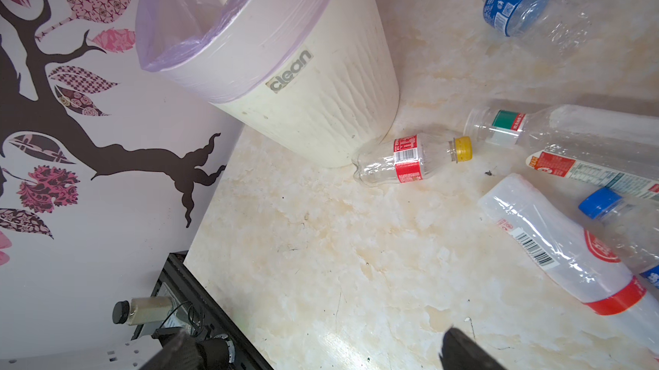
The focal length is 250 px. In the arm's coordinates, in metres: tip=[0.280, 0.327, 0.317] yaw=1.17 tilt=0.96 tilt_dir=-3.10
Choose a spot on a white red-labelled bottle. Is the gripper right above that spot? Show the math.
White red-labelled bottle: at (578, 261)
Spot straight below the gripper: (434, 312)
Offset right in the image ≈ 0.143 m
Offset up in the image ≈ 0.045 m
Image right, in the arm's axes = (cos(yaw), sin(yaw)) = (cos(1.17), sin(1.17)) = (0.390, 0.921)
Image up, in the arm's axes = (-sin(yaw), cos(yaw)) = (-0.921, 0.390)
Move = offset right × image right + offset up × image up = 0.143 × (0.390, 0.921) + 0.045 × (-0.921, 0.390) = (0.014, 0.149) m
New position = tip + move = (0.280, 0.327) + (0.014, 0.149) = (0.294, 0.476) m
Distance to move = √(0.014² + 0.149²) = 0.150 m
Lined up (within 0.02 m)? 0.150 ≥ 0.02, so no
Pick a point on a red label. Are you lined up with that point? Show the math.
Red label: at (551, 164)
Spot straight below the gripper: (434, 312)
Offset right in the image ≈ 0.150 m
Offset up in the image ≈ 0.147 m
Image right, in the arm's axes = (cos(yaw), sin(yaw)) = (cos(1.17), sin(1.17)) = (0.390, 0.921)
Image up, in the arm's axes = (-sin(yaw), cos(yaw)) = (-0.921, 0.390)
Move = offset right × image right + offset up × image up = 0.150 × (0.390, 0.921) + 0.147 × (-0.921, 0.390) = (-0.077, 0.195) m
New position = tip + move = (0.280, 0.327) + (-0.077, 0.195) = (0.203, 0.522) m
Distance to move = √((-0.077)² + 0.195²) = 0.210 m
Lined up (within 0.02 m)? 0.210 ≥ 0.02, so no
